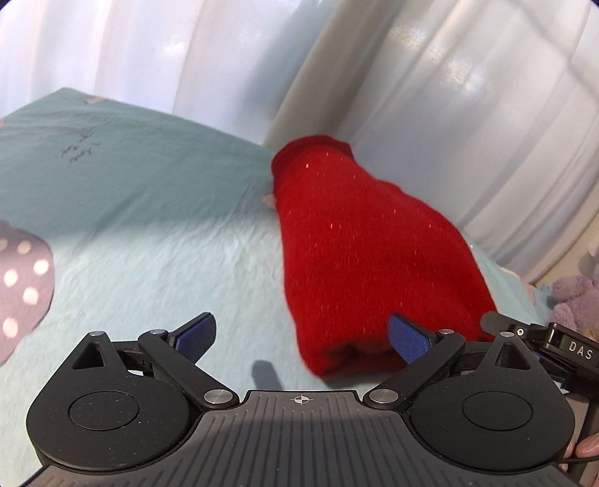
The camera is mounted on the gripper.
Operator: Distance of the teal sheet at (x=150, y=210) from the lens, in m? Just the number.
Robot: 0.260
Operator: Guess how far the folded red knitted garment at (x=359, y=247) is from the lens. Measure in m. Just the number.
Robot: 0.196
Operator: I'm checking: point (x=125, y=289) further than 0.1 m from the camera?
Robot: Yes
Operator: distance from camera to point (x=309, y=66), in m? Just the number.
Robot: 0.383
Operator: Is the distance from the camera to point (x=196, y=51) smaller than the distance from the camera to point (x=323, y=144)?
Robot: No
